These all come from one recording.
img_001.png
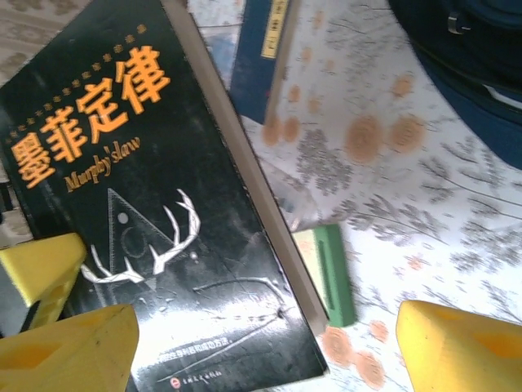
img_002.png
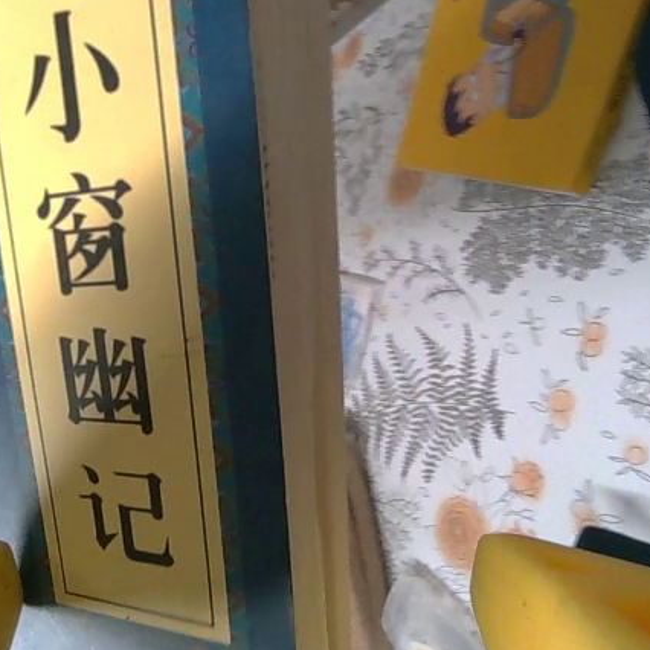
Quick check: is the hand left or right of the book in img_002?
Left
